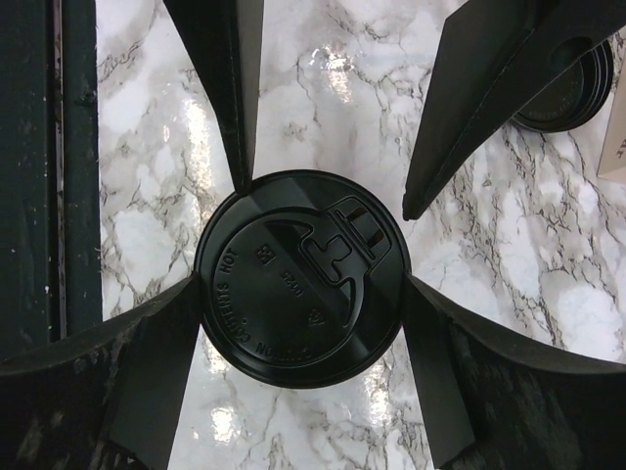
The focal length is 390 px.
### Check whether the black lid @ (303, 257) sits less than 3cm away from the jaw tips.
Yes.

